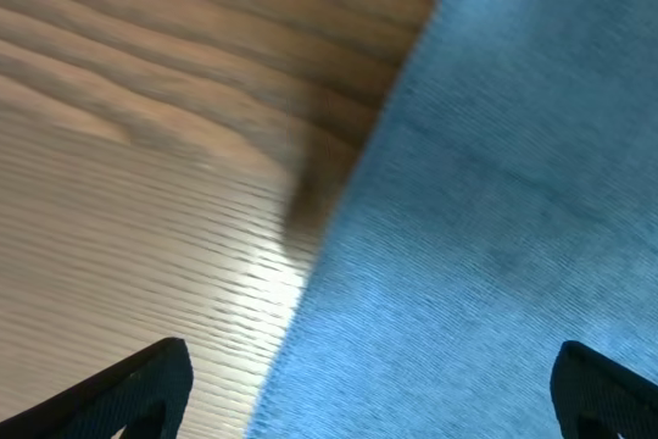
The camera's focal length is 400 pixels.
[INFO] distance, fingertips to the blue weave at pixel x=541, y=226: 7.3 centimeters
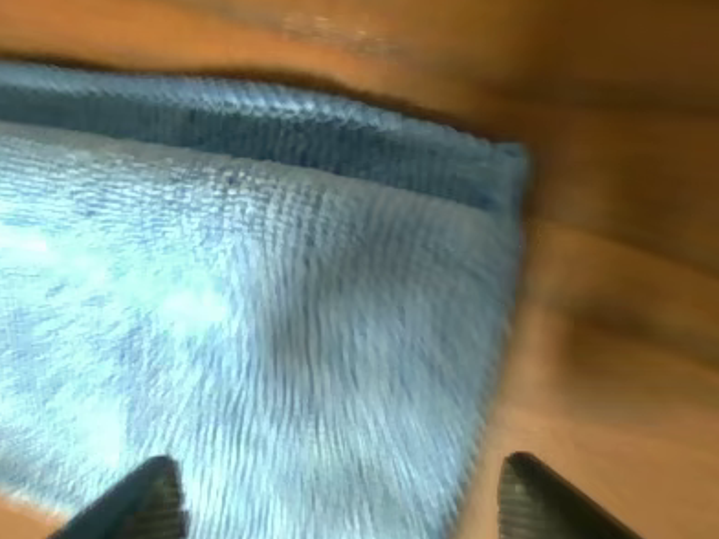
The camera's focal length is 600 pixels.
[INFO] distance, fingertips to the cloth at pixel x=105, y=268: 7.0 centimeters
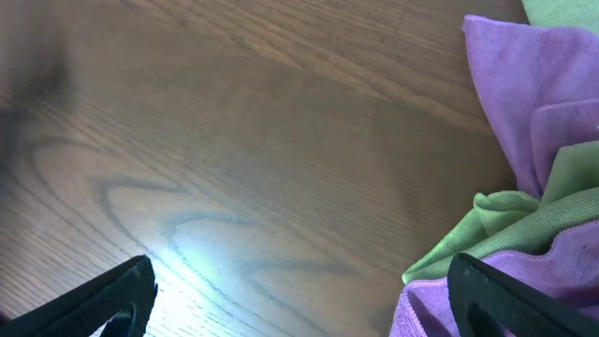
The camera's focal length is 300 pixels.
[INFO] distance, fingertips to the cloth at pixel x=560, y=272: 23.5 centimeters
